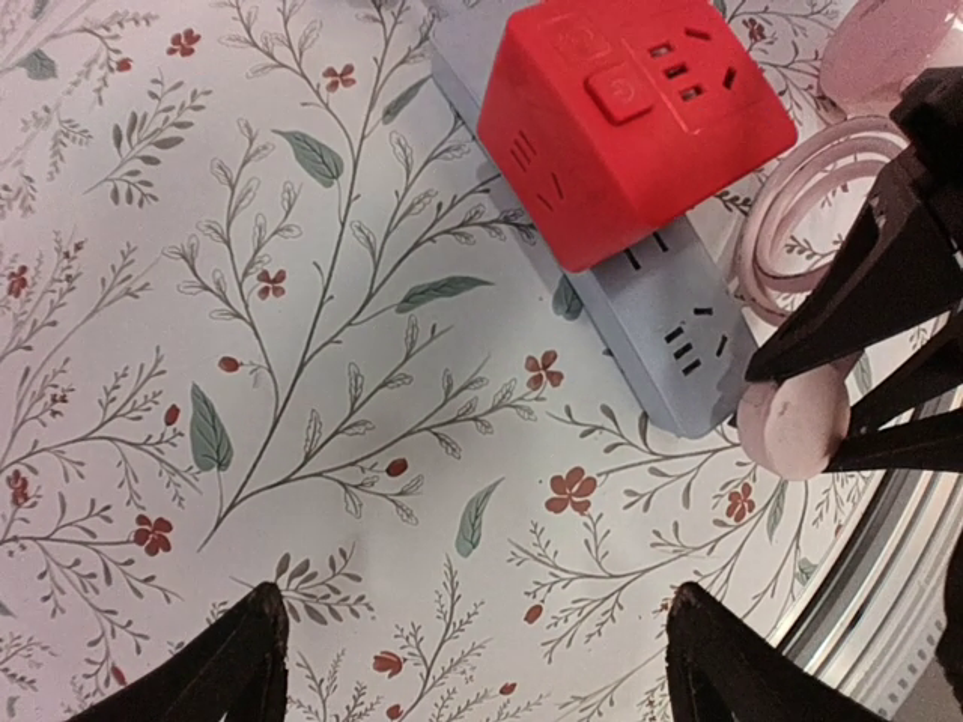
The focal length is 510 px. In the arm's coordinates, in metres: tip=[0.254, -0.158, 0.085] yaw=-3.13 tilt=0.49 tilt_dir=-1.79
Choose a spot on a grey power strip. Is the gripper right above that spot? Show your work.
Grey power strip: pixel (664, 312)
Spot straight below the gripper: (450, 510)
Gap right in the picture ~ 0.069 m
Gap up in the picture ~ 0.070 m
Picture right, in the arm's axes = (cos(yaw), sin(yaw)) = (cos(-3.13), sin(-3.13)) = (-1.000, -0.012)
Picture up, in the arm's axes = (-sin(yaw), cos(yaw)) = (0.012, -1.000)
Move = gap right * picture right + gap up * picture up = 0.069 * (-1.000, -0.012) + 0.070 * (0.012, -1.000) = (-0.068, -0.071) m
Target = tip + move = (0.254, -0.158) + (-0.068, -0.071) = (0.186, -0.229) m
Distance to move = sqrt((-0.068)**2 + (-0.071)**2) = 0.098 m
Lined up (within 0.02 m)? 0.098 >= 0.02, so no
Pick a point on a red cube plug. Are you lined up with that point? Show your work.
Red cube plug: pixel (626, 109)
Spot straight below the gripper: (450, 510)
Gap right in the picture ~ 0.032 m
Gap up in the picture ~ 0.106 m
Picture right, in the arm's axes = (cos(yaw), sin(yaw)) = (cos(-3.13), sin(-3.13)) = (-1.000, -0.012)
Picture up, in the arm's axes = (-sin(yaw), cos(yaw)) = (0.012, -1.000)
Move = gap right * picture right + gap up * picture up = 0.032 * (-1.000, -0.012) + 0.106 * (0.012, -1.000) = (-0.031, -0.106) m
Target = tip + move = (0.254, -0.158) + (-0.031, -0.106) = (0.223, -0.264) m
Distance to move = sqrt((-0.031)**2 + (-0.106)**2) = 0.110 m
Lined up (within 0.02 m)? 0.110 >= 0.02, so no
